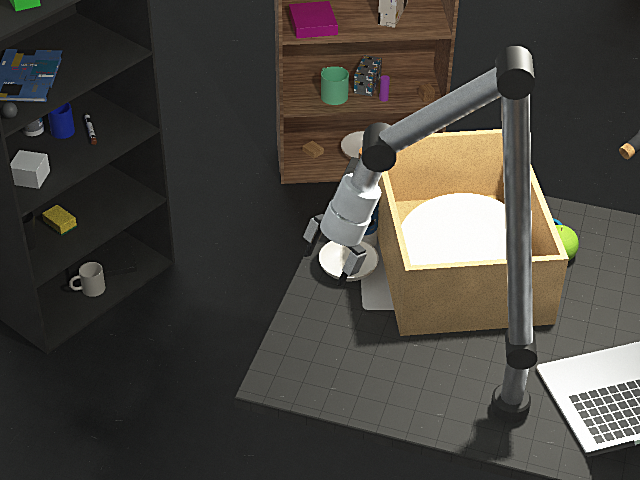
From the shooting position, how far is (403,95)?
3891 millimetres

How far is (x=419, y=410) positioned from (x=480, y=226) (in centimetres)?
44.4

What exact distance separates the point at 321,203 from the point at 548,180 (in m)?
0.792

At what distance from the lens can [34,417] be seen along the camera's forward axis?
3.220m

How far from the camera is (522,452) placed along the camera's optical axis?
79.06 inches

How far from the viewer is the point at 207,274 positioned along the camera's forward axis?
3.654m

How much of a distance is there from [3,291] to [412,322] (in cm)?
160.4

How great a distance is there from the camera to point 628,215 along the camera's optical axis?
97.62 inches

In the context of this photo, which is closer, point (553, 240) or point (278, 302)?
point (553, 240)

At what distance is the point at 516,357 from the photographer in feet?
6.395

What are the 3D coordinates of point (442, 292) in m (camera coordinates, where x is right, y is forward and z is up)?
(0.225, 2.144, -0.096)

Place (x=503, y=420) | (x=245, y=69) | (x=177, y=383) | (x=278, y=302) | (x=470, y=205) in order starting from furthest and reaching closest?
(x=245, y=69) → (x=278, y=302) → (x=177, y=383) → (x=470, y=205) → (x=503, y=420)

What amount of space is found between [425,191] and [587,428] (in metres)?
0.672

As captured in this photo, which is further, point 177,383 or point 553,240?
point 177,383

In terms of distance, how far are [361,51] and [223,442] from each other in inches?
58.05

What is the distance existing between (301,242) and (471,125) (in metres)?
0.888

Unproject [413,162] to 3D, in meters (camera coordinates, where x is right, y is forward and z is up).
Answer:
(0.194, 2.433, 0.161)

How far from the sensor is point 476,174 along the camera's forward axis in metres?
2.474

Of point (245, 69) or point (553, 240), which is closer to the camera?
point (553, 240)

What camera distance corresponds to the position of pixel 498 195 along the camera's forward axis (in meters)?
2.519

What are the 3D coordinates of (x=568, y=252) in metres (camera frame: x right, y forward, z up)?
(0.493, 2.322, -0.025)

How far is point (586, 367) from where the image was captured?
2140mm

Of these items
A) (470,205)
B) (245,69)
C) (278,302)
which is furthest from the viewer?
(245,69)
